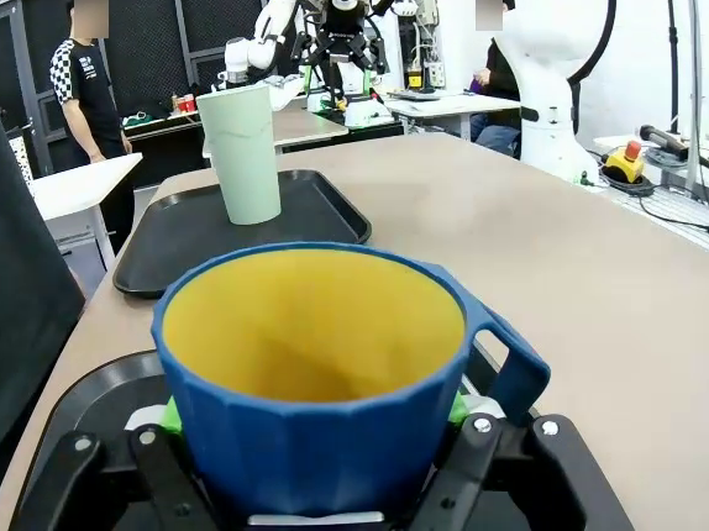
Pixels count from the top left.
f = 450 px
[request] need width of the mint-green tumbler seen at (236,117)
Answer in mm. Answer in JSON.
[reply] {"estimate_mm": 75}
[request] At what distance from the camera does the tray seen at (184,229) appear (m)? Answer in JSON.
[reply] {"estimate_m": 0.541}
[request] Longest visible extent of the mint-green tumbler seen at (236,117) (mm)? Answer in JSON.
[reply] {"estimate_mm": 157}
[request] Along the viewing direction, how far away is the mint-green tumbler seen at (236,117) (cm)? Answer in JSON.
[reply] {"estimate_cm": 47.3}
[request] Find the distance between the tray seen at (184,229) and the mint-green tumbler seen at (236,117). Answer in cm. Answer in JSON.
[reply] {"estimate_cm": 15.7}
